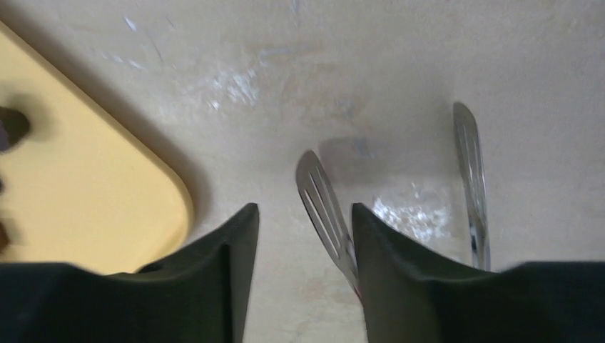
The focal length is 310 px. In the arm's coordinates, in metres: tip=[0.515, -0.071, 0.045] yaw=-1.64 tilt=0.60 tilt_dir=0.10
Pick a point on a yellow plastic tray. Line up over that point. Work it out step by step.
Yellow plastic tray: pixel (95, 200)
Where the gripper would land: (311, 188)
Error right in the image ~ -0.138 m
Error up in the image ~ -0.014 m
Image right, in the arm's axes = (cos(yaw), sin(yaw)) = (cos(-1.64), sin(-1.64)) = (-0.069, -0.998)
Image up, in the arm's axes = (-sin(yaw), cos(yaw)) = (0.998, -0.069)
Move = error right * image right + error up * image up = -0.138 * (-0.069, -0.998) + (-0.014) * (0.998, -0.069) = (-0.004, 0.139) m
New position = tip + move = (0.515, -0.071) + (-0.004, 0.139) = (0.511, 0.068) m
Distance to move = sqrt((-0.004)**2 + 0.139**2) = 0.139 m
Already lined up (within 0.02 m)? 0.139 >= 0.02, so no
